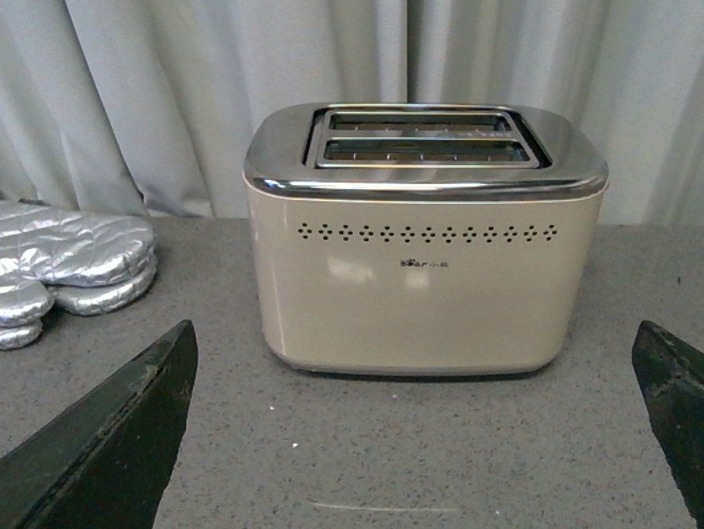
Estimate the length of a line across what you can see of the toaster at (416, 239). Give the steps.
True size ~ 23.0 cm
Edges: (253, 239), (591, 239)
Apparent size = 591 - 253 = 338 px
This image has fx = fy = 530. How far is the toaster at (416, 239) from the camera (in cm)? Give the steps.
Distance from the camera = focal length * true size / apparent size = 530 * 23.0 / 338 = 36.1 cm
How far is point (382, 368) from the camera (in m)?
0.409
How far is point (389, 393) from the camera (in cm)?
41.4
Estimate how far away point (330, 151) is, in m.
0.377
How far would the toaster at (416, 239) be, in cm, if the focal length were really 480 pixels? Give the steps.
Distance from the camera = focal length * true size / apparent size = 480 * 23.0 / 338 = 32.7 cm
